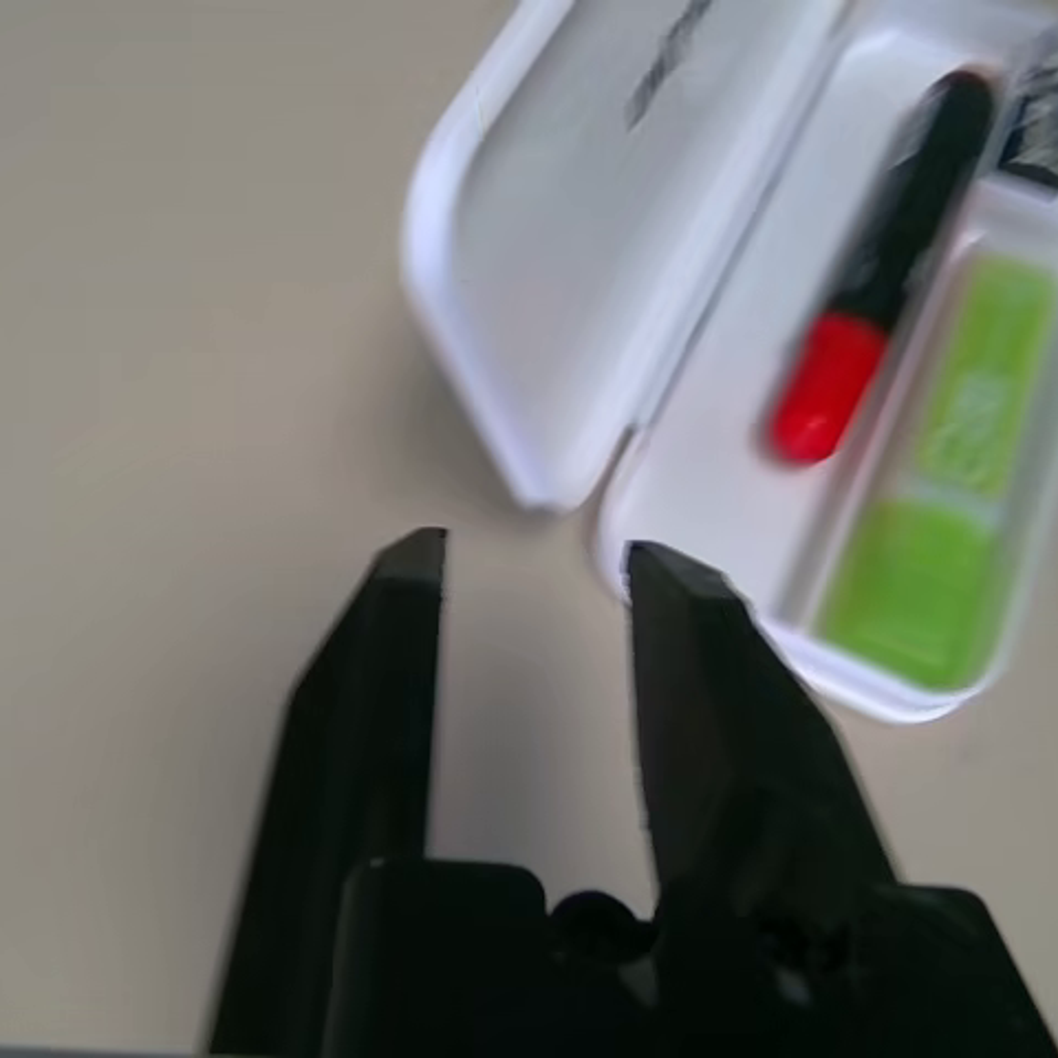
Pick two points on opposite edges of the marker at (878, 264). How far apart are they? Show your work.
Real span ≈ 1.7 cm
Edges: (852, 252), (917, 284)
Span in pixels = √((917 − 852)² + (284 − 252)²) = 72 px
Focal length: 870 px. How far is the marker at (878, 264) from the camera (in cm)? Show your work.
Depth = focal length × real span ÷ span in pixels = 870 × 1.7 ÷ 72 = 20.5 cm
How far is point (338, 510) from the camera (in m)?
0.205
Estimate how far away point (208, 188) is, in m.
0.246
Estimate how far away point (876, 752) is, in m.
0.180
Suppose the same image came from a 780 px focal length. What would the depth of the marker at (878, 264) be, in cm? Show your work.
Depth = focal length × real span ÷ span in pixels = 780 × 1.7 ÷ 72 = 18.4 cm
